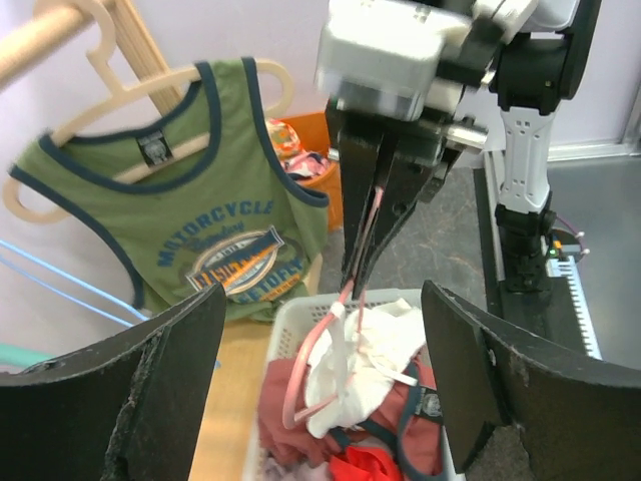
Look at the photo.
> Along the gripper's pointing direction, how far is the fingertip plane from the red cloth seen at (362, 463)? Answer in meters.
0.014
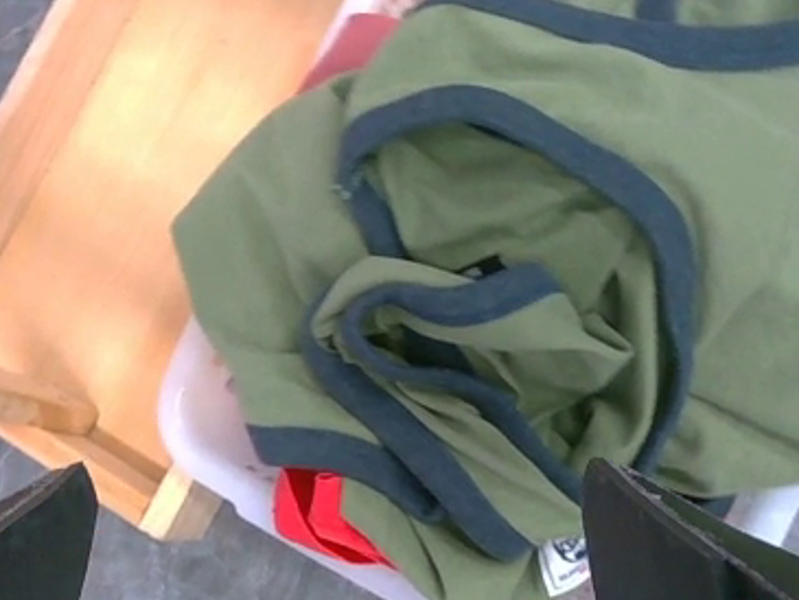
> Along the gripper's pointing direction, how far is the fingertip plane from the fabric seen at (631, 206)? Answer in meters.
0.141
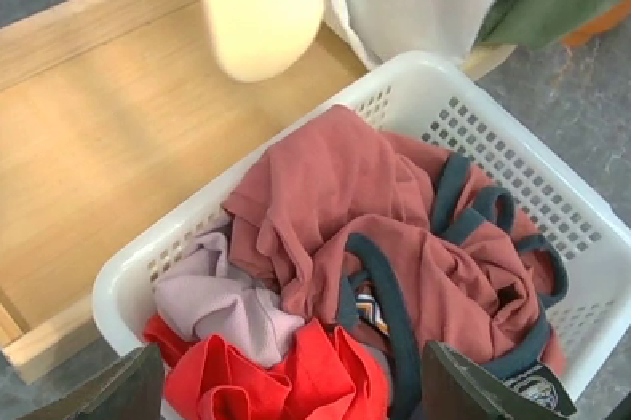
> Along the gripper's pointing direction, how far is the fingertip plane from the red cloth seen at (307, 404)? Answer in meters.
0.095
